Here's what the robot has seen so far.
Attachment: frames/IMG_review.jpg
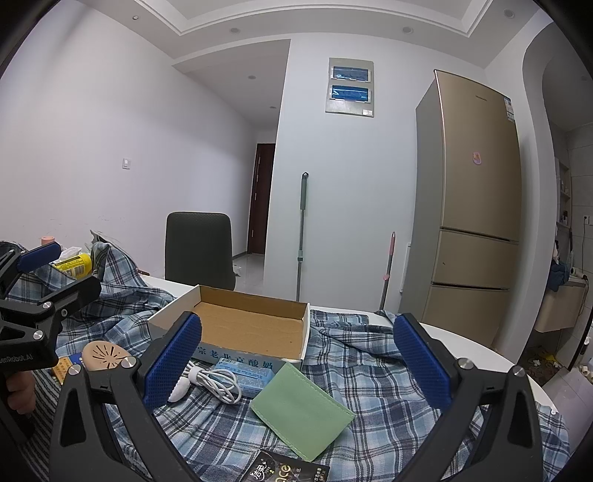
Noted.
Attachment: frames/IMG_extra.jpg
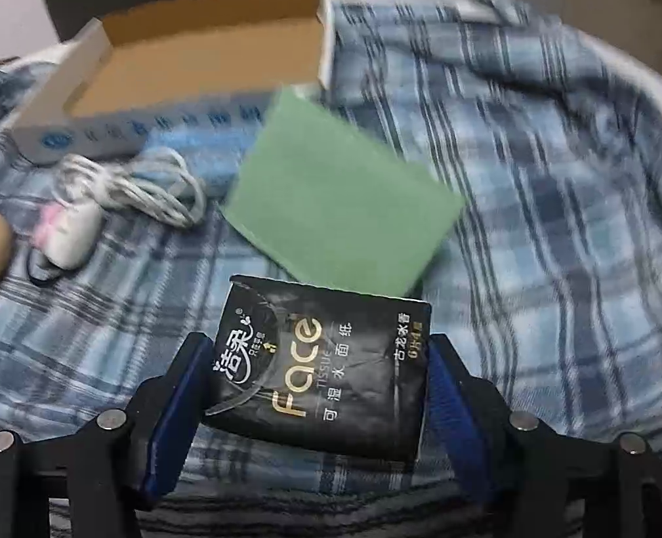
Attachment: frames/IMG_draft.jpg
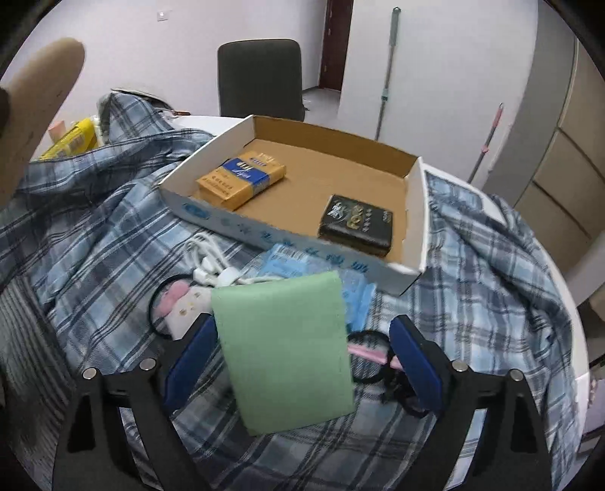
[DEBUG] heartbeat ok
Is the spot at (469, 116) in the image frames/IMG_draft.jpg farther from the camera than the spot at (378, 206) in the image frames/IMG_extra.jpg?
yes
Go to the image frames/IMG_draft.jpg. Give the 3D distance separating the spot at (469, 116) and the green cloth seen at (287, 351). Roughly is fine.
1356 mm
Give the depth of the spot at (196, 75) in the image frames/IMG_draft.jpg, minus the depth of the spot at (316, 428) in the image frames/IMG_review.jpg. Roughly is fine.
1226 mm
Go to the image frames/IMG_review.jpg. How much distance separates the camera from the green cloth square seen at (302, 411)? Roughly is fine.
183 mm
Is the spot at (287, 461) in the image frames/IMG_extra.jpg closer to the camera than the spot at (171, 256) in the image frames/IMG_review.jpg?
yes
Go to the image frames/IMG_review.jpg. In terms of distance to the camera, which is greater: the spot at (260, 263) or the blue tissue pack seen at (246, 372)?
the spot at (260, 263)
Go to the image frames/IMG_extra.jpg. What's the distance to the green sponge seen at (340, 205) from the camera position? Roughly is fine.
164 mm
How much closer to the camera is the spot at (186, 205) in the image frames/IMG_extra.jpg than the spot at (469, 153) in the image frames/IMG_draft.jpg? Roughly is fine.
747 mm
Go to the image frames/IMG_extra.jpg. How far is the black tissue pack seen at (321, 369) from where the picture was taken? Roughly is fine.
111 mm
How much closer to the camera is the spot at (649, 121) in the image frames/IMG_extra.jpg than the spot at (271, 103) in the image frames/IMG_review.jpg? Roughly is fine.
2644 mm
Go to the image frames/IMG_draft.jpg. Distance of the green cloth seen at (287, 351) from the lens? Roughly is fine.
105 mm
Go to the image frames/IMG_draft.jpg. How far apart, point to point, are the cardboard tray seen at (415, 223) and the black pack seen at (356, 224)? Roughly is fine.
62 mm
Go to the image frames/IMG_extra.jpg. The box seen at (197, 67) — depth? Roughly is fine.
299 mm
